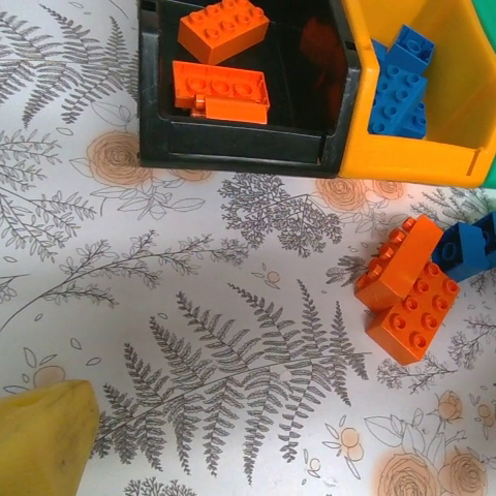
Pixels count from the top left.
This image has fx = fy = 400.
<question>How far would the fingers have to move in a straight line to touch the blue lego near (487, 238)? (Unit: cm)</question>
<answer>about 24.6 cm</answer>
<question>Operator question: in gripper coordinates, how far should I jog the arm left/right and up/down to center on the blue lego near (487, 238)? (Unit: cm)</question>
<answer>right: 14.1 cm / down: 4.8 cm</answer>
